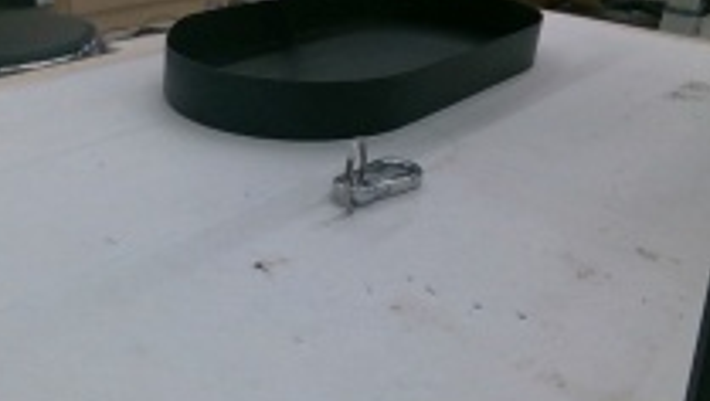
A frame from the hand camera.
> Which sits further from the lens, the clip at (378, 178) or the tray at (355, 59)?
Checking the tray at (355, 59) against the clip at (378, 178), the farther from the camera turns out to be the tray.
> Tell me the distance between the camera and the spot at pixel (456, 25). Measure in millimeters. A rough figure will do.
The distance between the camera and the spot at pixel (456, 25) comes out to 605 mm.
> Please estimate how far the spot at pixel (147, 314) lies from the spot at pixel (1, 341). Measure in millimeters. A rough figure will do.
The distance of the spot at pixel (147, 314) from the spot at pixel (1, 341) is about 45 mm.
